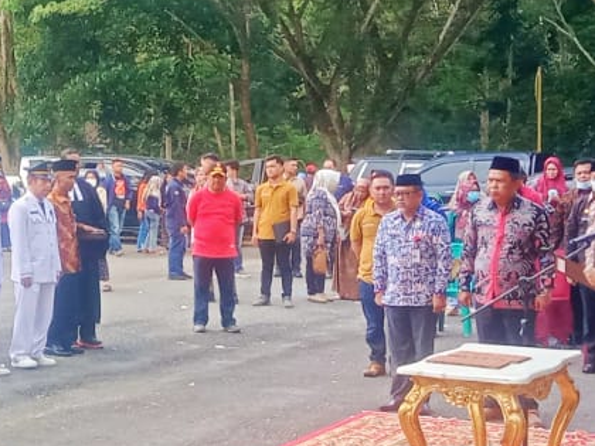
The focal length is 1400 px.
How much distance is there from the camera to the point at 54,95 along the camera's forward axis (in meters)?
28.3

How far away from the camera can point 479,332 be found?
10026mm

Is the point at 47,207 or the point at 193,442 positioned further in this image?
the point at 47,207

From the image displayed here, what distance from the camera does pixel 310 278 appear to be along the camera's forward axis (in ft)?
58.8

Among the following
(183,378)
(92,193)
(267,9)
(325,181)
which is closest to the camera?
(183,378)

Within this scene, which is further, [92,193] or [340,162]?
[340,162]

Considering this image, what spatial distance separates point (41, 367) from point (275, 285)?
835 cm

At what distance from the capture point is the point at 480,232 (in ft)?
34.1

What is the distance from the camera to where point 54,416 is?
9.63 metres

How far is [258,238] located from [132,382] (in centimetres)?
618

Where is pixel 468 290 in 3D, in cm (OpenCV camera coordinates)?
(115, 48, 1035)

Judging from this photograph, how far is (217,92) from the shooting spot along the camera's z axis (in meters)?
30.8

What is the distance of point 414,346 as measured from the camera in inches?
408

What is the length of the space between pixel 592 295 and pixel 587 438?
3125 millimetres

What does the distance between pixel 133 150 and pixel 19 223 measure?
2014 cm

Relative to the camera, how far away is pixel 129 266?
2155 cm

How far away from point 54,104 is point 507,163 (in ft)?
63.2

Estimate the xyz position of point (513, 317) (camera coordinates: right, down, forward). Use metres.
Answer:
(1.44, 0.66, 10.26)

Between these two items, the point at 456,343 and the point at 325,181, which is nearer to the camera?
the point at 456,343

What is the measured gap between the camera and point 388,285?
10.3m

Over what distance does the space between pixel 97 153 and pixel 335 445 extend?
22.0 m

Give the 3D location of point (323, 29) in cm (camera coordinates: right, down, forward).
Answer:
(47, -394, 2926)

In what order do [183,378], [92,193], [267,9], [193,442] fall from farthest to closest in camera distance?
[267,9] → [92,193] → [183,378] → [193,442]
